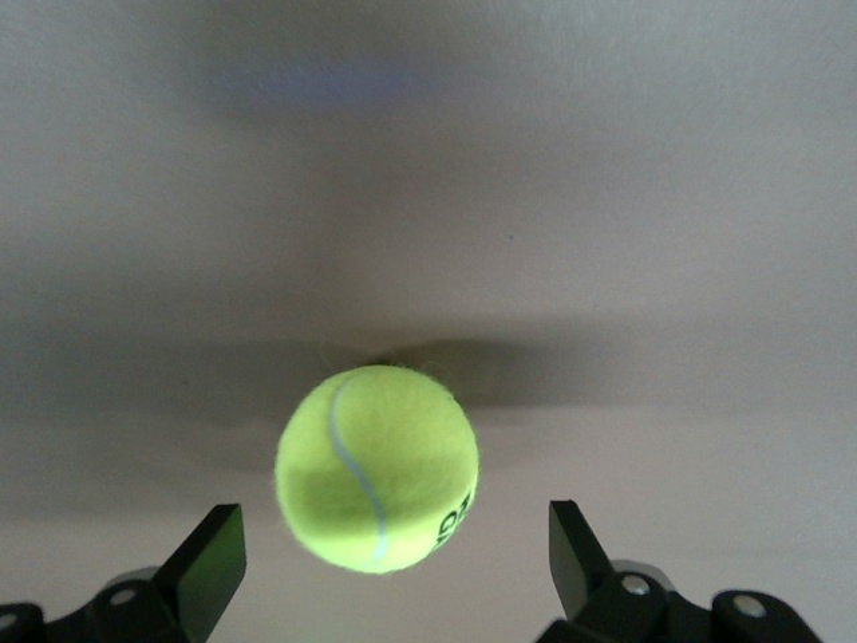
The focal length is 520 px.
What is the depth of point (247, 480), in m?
0.229
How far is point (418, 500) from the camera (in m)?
0.154
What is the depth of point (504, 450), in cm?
22.0
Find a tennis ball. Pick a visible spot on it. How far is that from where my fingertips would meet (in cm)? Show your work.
Where the fingertips would meet: pixel (397, 512), depth: about 16.4 cm
Tennis ball: pixel (376, 472), depth: about 15.1 cm
Forward = object depth - fingertip depth = 15.1 - 16.4 = -1.3 cm
Right of the fingertips: about -0.5 cm
Down from the fingertips: about -1.6 cm
Total distance = sqrt(forward^2 + right^2 + down^2) = sqrt((-1.3)^2 + (-0.5)^2 + (-1.6)^2) = 2.1 cm
